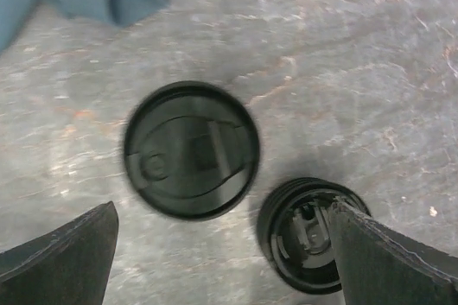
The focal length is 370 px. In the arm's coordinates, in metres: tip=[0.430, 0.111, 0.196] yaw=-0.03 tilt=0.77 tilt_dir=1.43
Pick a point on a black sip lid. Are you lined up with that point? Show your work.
Black sip lid: at (191, 139)
Spot straight below the gripper: (210, 181)
Offset right in the picture ≈ -0.011 m
Offset up in the picture ≈ 0.025 m
Picture right, in the arm's axes = (cos(yaw), sin(yaw)) = (cos(-0.03), sin(-0.03)) = (1.000, -0.030)
Picture up, in the arm's axes = (-sin(yaw), cos(yaw)) = (0.030, 1.000)
Move = offset right · picture right + offset up · picture up = -0.011 · (1.000, -0.030) + 0.025 · (0.030, 1.000) = (-0.010, 0.025) m
Target = tip + move = (0.430, 0.111) + (-0.010, 0.025) = (0.420, 0.136) m
Distance to move = √((-0.010)² + 0.025²) = 0.027 m
Lined up (within 0.02 m)? 0.027 ≥ 0.02, so no
